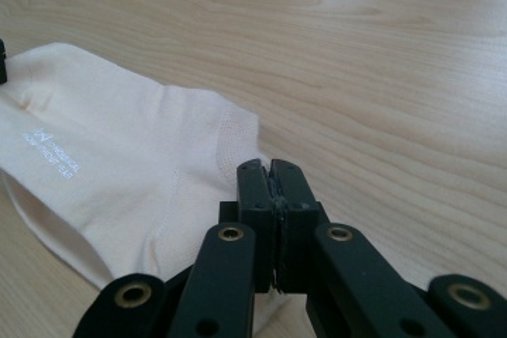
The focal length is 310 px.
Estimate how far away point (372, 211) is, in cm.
15.6
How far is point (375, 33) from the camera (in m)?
0.227
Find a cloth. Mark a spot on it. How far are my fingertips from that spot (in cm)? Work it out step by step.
Where the fingertips would meet: pixel (265, 192), depth ~ 11.2 cm
Cloth: pixel (119, 149), depth ~ 16.3 cm
Ahead = object depth - fingertip depth = 16.3 - 11.2 = 5.1 cm
Right of the fingertips ~ -7.4 cm
Down from the fingertips ~ -1.9 cm
Distance = sqrt(ahead**2 + right**2 + down**2) = sqrt(5.1**2 + (-7.4)**2 + (-1.9)**2) = 9.2 cm
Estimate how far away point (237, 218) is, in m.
0.086
